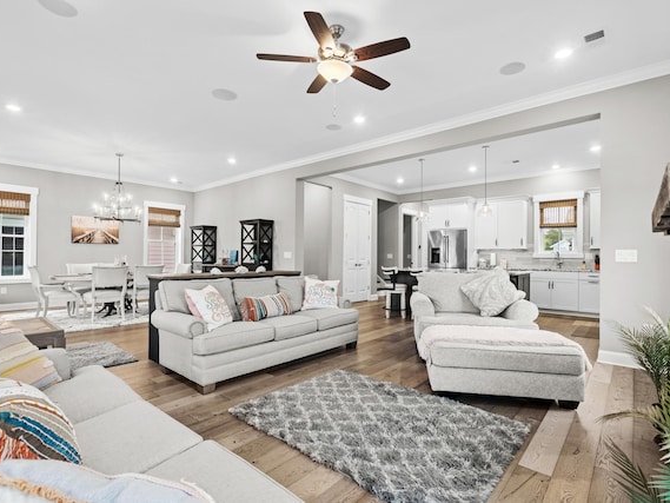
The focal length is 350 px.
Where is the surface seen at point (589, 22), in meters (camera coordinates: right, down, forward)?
(1.98, -1.78, 2.69)

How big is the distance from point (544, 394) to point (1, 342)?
3.26 meters

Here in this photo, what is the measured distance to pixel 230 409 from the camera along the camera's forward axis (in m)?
2.55

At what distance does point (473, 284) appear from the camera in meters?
3.95

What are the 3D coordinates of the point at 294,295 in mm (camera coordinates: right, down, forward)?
(-474, 517, 4156)

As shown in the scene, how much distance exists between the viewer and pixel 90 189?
756 centimetres

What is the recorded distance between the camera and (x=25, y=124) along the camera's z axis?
4.91 metres

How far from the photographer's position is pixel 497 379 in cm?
259

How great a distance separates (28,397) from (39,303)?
6.18 metres

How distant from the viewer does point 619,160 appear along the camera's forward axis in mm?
3444

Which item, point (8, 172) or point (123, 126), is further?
point (8, 172)

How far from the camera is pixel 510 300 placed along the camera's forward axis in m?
3.71

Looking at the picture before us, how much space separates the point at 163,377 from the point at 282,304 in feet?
4.28

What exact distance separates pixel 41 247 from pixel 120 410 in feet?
24.0

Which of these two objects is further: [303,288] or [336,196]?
[336,196]

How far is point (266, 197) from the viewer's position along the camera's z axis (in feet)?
24.0

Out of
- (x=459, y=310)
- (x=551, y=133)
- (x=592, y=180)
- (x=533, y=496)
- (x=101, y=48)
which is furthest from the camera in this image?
(x=592, y=180)

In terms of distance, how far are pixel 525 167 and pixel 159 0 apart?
6.47 m

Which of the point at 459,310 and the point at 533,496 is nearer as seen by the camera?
the point at 533,496

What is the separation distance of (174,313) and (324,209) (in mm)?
4954

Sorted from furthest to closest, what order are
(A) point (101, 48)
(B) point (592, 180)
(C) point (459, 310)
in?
(B) point (592, 180) → (C) point (459, 310) → (A) point (101, 48)

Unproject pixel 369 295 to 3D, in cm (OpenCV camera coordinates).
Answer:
(84, 107, 857)

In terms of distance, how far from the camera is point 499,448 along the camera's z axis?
2.01 meters
